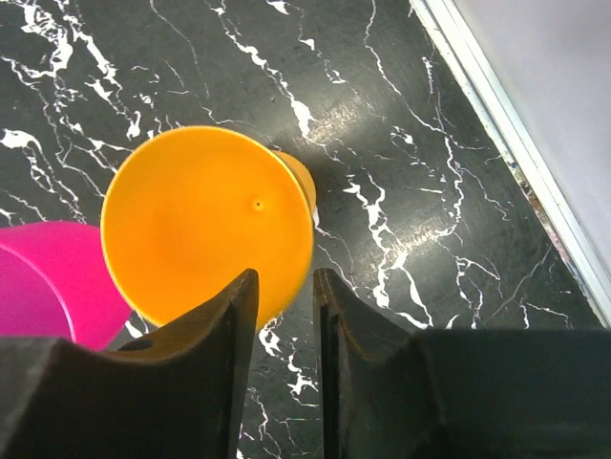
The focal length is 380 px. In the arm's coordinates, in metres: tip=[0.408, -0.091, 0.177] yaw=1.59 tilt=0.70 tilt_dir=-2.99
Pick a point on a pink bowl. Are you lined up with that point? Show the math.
Pink bowl: pixel (58, 291)
Where the gripper would land if lowered straight down: (295, 254)
Error right in the image: about -0.093 m
Error up in the image: about -0.007 m
Image right, in the arm's axes = (cos(yaw), sin(yaw)) = (cos(1.59), sin(1.59)) = (-0.019, 1.000)
Image up, in the arm's axes = (-sin(yaw), cos(yaw)) = (-1.000, -0.019)
Move = error right * image right + error up * image up = -0.093 * (-0.019, 1.000) + (-0.007) * (-1.000, -0.019) = (0.009, -0.093) m
Target = tip + move = (0.408, -0.091) + (0.009, -0.093) = (0.417, -0.184) m
Length of the move = sqrt(0.009^2 + (-0.093)^2) = 0.093 m
Lined up (within 0.02 m)? 0.093 >= 0.02, so no
